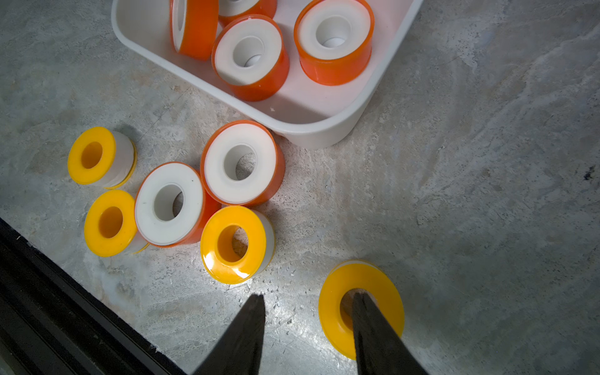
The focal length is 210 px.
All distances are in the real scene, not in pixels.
Straight-line distance, point x=473, y=123 to point x=469, y=84: 0.034 metres.
In the real scene, point x=129, y=66 and point x=262, y=120 are separated by 0.242 metres, point to point.
Seen from the camera, point x=63, y=151 lies at a depth of 0.252 metres.
Point x=522, y=54 and point x=63, y=151 sit about 0.483 metres from each other.
Along the camera's viewing axis, point x=449, y=160 is 0.173 metres out.
Along the viewing axis, point x=522, y=54 lies beyond point x=262, y=120 by 0.041 metres.
Relative to the camera, point x=129, y=66 sits at a depth of 0.257 metres.
